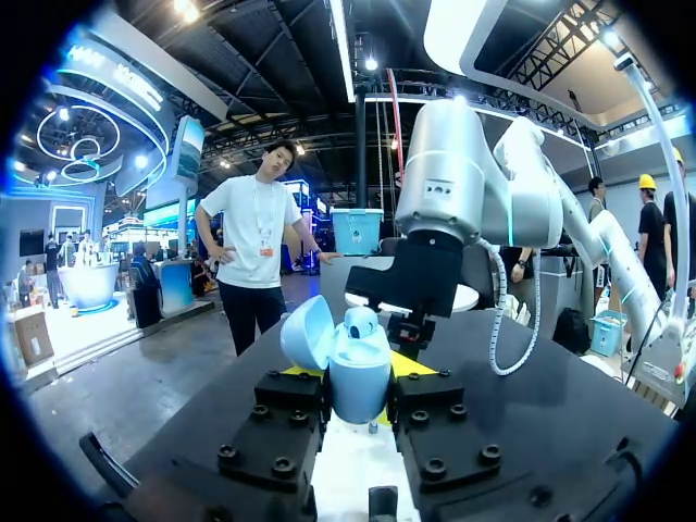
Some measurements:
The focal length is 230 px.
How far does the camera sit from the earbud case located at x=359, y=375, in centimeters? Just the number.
8.6
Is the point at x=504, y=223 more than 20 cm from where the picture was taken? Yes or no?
yes
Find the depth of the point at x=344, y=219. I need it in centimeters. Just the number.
152.4
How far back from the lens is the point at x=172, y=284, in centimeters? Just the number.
224.1
